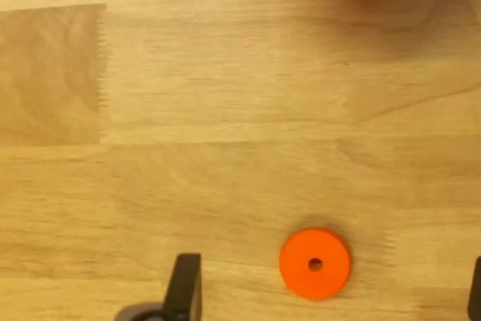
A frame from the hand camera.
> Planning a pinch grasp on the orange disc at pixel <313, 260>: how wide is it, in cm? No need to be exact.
Approximately 4 cm
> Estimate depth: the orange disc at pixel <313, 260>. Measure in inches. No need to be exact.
Approximately 10 in
